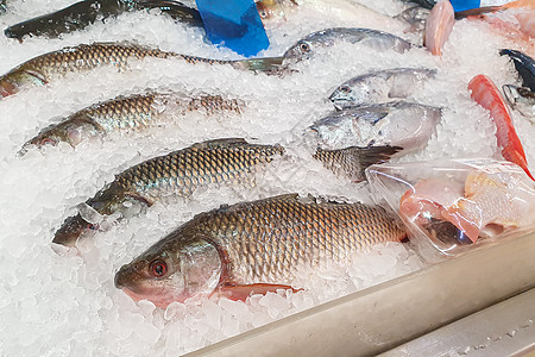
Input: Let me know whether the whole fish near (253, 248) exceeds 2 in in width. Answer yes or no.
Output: yes
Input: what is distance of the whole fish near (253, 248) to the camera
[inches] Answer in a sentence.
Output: Looking through the camera, the whole fish near (253, 248) is about 28.0 in away.
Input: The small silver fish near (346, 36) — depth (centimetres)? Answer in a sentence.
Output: In this image, the depth of the small silver fish near (346, 36) is roughly 119.6 cm.
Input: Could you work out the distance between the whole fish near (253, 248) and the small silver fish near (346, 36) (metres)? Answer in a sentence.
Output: Measured in 3D, the distance from the whole fish near (253, 248) to the small silver fish near (346, 36) is 0.624 m.
